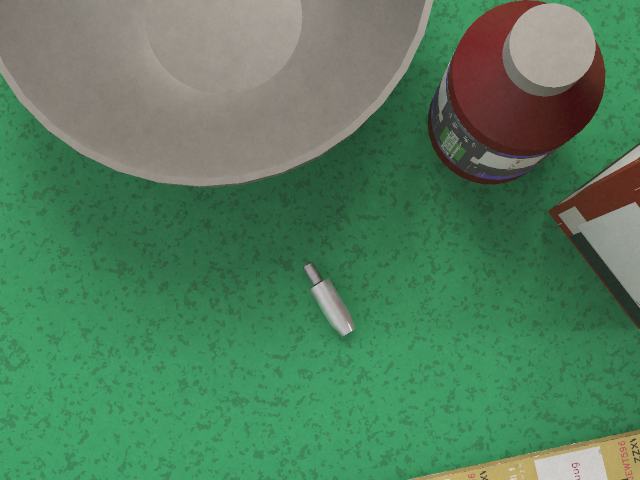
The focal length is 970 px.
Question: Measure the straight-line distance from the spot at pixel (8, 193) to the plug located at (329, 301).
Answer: 16.1cm

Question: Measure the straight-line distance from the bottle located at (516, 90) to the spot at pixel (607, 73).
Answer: 13.3cm

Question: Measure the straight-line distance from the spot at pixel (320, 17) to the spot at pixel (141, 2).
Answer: 8.6cm

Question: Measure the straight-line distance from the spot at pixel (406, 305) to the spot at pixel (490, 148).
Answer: 10.0cm

